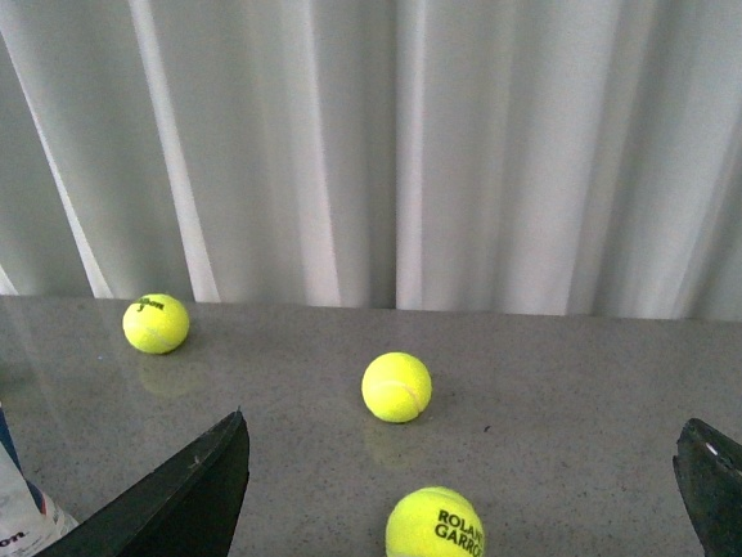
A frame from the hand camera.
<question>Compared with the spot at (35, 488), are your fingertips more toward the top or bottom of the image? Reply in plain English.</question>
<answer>The fingertips are closer to the top edge than the spot at (35, 488).</answer>
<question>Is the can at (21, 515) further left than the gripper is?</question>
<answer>Yep</answer>
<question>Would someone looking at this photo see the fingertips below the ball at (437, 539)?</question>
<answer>Nope.</answer>
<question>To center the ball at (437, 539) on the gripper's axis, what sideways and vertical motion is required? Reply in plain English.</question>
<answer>The in-plane displacement from the gripper axis to the ball at (437, 539) amounts to 8 millimetres right and 220 millimetres down.</answer>
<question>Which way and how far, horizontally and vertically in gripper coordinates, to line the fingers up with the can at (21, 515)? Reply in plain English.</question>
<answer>To center the can at (21, 515) on the tool axis, the gripper moves 237 millimetres left and 180 millimetres down.</answer>
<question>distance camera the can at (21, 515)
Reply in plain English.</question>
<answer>The photo places the can at (21, 515) at a depth of 296 millimetres.</answer>
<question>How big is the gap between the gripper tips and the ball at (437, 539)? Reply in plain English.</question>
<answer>The ball at (437, 539) sits 259 millimetres from the gripper's fingertips.</answer>
